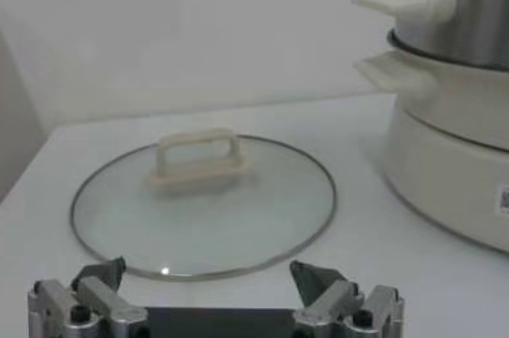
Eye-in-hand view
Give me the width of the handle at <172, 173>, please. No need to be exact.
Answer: 5 cm.
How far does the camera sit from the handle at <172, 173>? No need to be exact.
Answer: 45 cm.
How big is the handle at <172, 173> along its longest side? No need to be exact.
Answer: 9 cm.
